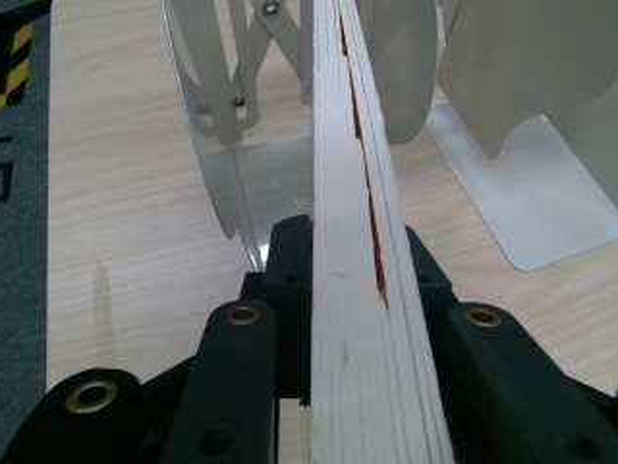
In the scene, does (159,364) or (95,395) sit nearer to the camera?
(95,395)

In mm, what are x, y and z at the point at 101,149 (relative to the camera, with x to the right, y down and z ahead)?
(-144, -57, 288)

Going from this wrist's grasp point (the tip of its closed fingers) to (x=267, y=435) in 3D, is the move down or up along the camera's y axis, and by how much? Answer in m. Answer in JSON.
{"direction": "down", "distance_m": 0.017}

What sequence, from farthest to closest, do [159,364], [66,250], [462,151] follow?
[462,151] > [66,250] > [159,364]

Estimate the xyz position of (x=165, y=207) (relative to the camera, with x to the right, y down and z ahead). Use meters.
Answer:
(-0.092, -0.015, 0.268)

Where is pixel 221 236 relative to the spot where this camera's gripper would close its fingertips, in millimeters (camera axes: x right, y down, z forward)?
(-63, -5, 145)

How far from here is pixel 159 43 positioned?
339mm

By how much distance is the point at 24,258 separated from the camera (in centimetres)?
91.2

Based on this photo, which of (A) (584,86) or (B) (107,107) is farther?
(B) (107,107)

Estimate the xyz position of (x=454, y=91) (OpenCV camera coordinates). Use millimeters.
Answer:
(96, -92, 276)

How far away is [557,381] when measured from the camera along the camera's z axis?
59mm

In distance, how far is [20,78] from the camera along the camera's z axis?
1160 mm

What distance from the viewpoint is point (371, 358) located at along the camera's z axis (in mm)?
67

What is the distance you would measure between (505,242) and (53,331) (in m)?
0.27

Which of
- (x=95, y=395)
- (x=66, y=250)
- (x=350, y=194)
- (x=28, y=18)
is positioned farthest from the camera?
(x=28, y=18)

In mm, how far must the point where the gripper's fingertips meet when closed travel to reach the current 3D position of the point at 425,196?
175

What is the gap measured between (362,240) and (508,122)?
195 mm

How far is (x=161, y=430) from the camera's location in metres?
0.07

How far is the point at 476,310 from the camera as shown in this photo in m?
0.08

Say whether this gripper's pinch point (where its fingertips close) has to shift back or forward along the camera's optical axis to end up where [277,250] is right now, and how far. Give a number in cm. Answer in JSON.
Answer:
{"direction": "back", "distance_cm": 1.9}

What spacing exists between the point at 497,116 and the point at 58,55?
330 millimetres

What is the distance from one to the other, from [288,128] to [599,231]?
0.21 meters

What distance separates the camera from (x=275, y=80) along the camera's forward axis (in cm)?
31.7

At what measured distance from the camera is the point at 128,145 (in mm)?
290

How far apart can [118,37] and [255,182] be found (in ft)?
0.62

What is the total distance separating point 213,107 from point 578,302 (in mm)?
242

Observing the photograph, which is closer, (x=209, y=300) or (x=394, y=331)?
(x=394, y=331)
